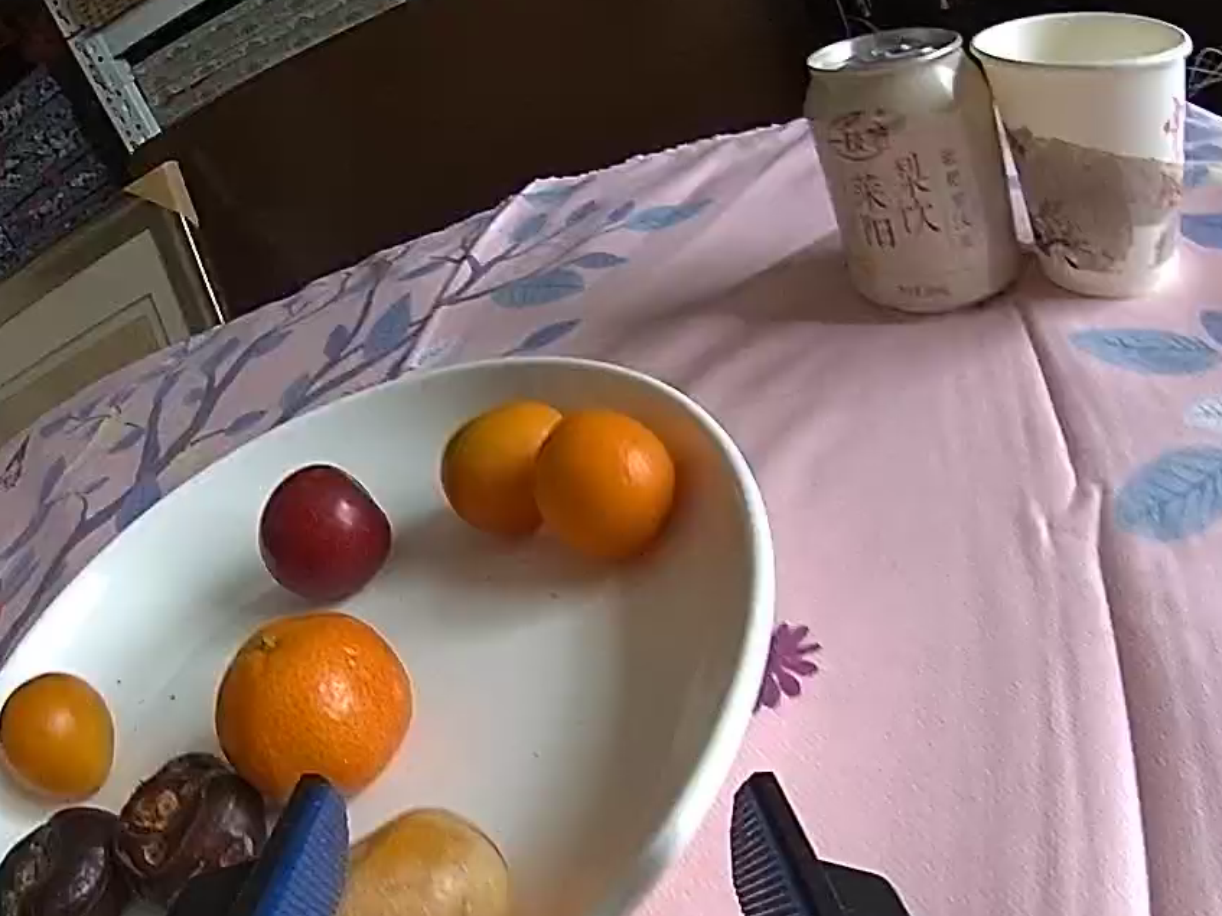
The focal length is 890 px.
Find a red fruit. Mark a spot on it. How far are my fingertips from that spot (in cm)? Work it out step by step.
Where the fingertips would meet: pixel (551, 814), depth ≈ 12.9 cm
Red fruit: pixel (323, 533), depth ≈ 25.2 cm
Forward = object depth − fingertip depth = 25.2 − 12.9 = 12.3 cm
Right of the fingertips ≈ -6.5 cm
Down from the fingertips ≈ -4.7 cm
Distance = √(forward² + right² + down²) = √(12.3² + (-6.5)² + (-4.7)²) = 14.7 cm
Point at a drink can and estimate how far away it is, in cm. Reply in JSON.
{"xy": [900, 110], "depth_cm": 22.9}
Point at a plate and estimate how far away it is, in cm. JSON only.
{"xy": [580, 696], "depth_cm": 20.5}
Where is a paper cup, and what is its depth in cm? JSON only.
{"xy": [1085, 90], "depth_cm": 19.0}
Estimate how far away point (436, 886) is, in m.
0.137
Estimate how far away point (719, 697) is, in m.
0.153
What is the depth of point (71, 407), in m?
0.583
